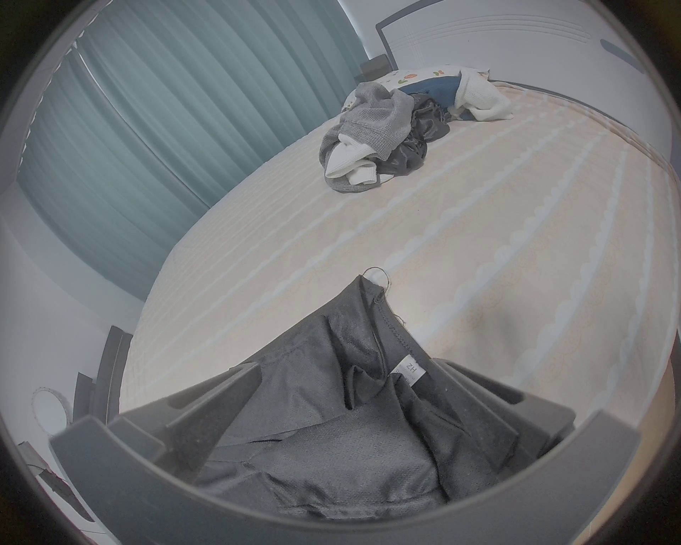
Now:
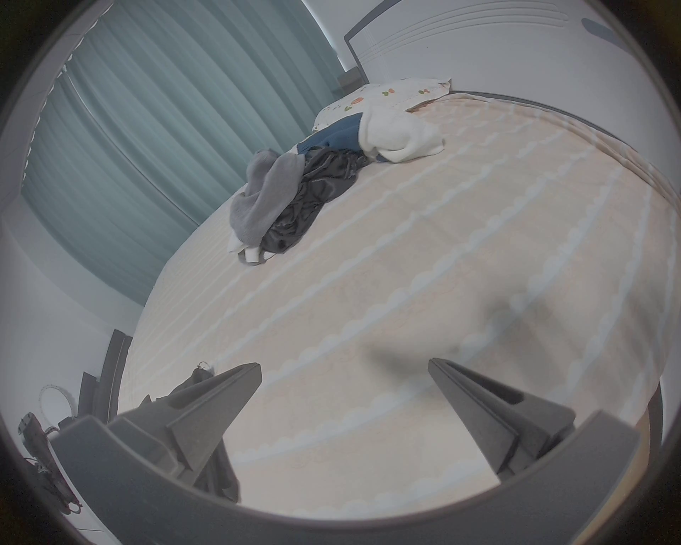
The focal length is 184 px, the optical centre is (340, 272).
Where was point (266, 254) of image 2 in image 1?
[382, 177]
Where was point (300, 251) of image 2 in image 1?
[433, 170]
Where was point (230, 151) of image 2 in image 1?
[250, 129]
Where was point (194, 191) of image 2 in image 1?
[207, 171]
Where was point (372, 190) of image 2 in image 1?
[476, 134]
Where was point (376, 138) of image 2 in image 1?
[472, 96]
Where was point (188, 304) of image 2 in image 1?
[236, 259]
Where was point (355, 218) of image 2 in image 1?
[477, 149]
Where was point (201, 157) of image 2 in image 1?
[218, 134]
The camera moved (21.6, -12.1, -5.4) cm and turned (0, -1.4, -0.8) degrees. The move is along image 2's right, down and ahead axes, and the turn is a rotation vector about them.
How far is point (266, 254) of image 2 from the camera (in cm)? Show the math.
Same point in image 1: (382, 177)
Lens distortion: too large to triangulate
Depth: about 32.9 cm
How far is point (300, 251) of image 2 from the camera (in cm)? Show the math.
Same point in image 1: (433, 170)
Lens distortion: too large to triangulate
Depth: about 29.7 cm
